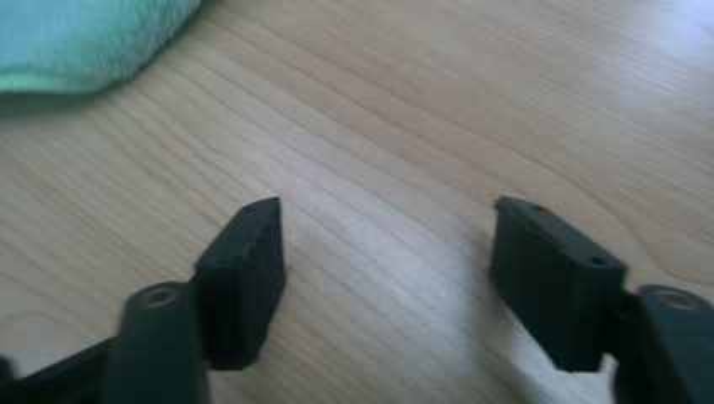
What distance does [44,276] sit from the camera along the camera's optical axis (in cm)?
11.0

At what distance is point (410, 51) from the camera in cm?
14.6

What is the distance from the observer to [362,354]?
98 mm

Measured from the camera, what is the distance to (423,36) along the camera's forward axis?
0.490ft

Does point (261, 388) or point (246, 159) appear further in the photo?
point (246, 159)

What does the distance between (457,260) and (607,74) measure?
97mm

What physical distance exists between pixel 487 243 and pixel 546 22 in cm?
10.4

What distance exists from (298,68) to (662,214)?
134 mm

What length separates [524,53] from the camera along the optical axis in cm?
14.3

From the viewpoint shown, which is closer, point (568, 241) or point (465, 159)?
point (568, 241)

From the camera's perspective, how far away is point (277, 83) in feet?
0.462

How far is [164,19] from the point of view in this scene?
145 mm

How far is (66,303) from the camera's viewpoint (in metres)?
0.106

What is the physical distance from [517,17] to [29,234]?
198mm

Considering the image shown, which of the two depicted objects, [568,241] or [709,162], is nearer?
[568,241]

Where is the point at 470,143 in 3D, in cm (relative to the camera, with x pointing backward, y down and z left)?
(-12.6, -2.0, -4.0)

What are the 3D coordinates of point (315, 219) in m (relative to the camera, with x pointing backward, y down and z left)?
(-0.116, 0.005, 0.013)
